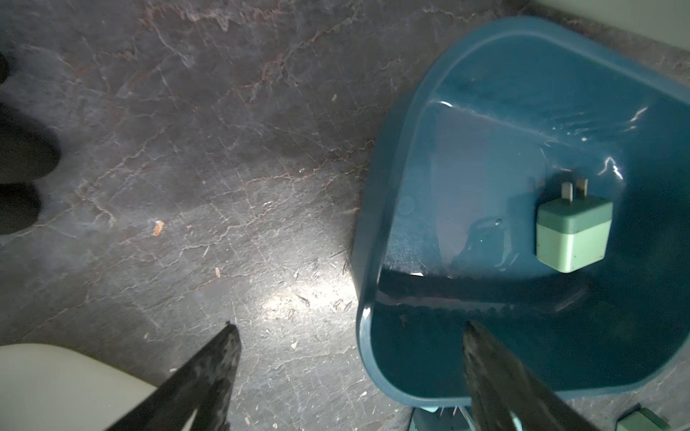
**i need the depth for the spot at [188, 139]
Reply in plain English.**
About 12.7 cm from the camera.

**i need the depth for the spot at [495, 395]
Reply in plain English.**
About 8.1 cm from the camera.

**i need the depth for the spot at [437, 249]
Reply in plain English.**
About 17.7 cm from the camera.

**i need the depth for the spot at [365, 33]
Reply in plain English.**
About 13.4 cm from the camera.

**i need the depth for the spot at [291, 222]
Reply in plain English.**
About 14.9 cm from the camera.

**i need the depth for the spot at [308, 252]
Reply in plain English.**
About 15.7 cm from the camera.

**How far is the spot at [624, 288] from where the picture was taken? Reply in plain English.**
The depth is 19.4 cm.

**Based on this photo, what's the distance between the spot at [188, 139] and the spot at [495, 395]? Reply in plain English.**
Estimated: 16.9 cm.

